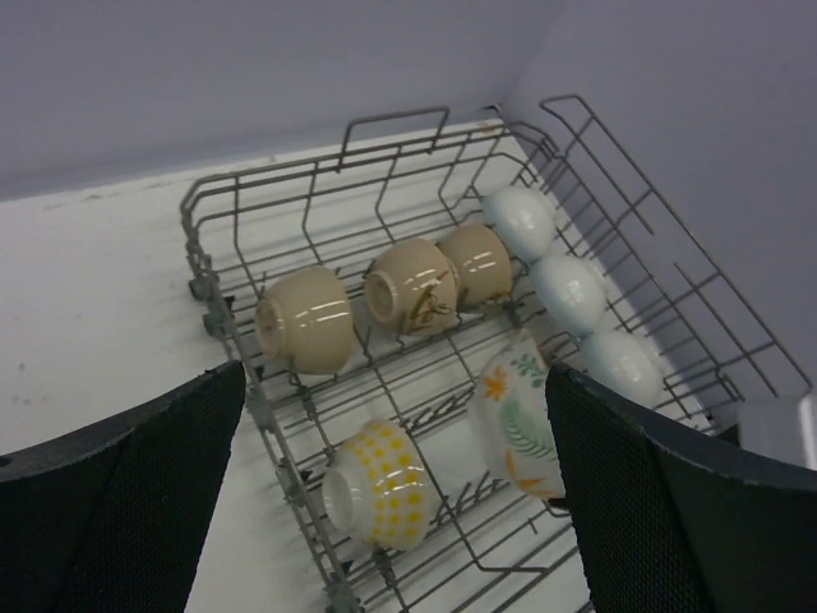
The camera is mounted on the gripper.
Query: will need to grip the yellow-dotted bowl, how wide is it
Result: ~97 mm
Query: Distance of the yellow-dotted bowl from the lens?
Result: ~413 mm
